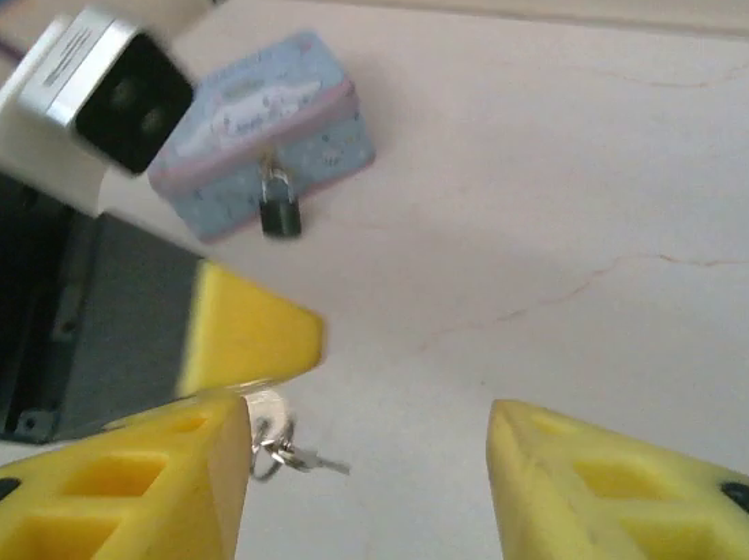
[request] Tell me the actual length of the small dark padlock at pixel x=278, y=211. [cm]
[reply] 5.7 cm.
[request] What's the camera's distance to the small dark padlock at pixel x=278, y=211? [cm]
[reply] 42.9 cm.
